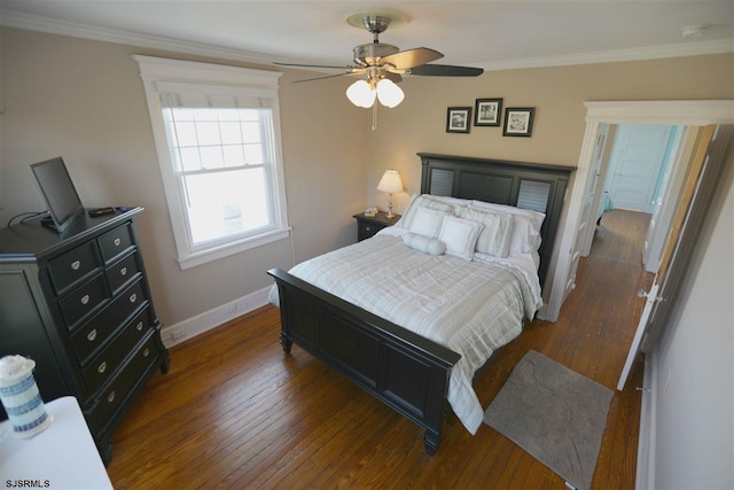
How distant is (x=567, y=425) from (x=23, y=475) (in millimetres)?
2790

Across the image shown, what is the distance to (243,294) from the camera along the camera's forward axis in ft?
11.5

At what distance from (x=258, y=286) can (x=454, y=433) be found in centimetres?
243

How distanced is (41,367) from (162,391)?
89 cm

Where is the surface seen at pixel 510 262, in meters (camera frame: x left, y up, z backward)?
(-1.26, -0.15, -2.88)

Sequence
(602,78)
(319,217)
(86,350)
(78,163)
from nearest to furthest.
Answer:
1. (86,350)
2. (78,163)
3. (602,78)
4. (319,217)

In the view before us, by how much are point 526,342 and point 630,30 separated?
2.48m

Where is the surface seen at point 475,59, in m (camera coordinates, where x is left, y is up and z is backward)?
(-0.99, 1.69, -2.99)

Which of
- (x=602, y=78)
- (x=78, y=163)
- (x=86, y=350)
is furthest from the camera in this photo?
(x=602, y=78)

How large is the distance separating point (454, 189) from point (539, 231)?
0.99m

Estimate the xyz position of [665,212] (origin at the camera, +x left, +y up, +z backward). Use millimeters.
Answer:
(-4000, 430, -4395)

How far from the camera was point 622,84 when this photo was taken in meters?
2.60

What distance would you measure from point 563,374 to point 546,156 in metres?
1.95

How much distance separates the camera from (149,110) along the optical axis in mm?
2490

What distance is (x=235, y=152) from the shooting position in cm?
317

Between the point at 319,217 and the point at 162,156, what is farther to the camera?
the point at 319,217

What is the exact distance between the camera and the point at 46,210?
7.04 ft

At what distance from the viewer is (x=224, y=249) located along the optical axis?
3201mm

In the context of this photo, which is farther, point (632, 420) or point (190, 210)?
point (190, 210)

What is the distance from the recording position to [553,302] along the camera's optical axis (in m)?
3.36

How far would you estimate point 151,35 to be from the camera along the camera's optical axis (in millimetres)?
2299

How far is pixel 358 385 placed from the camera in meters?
2.38
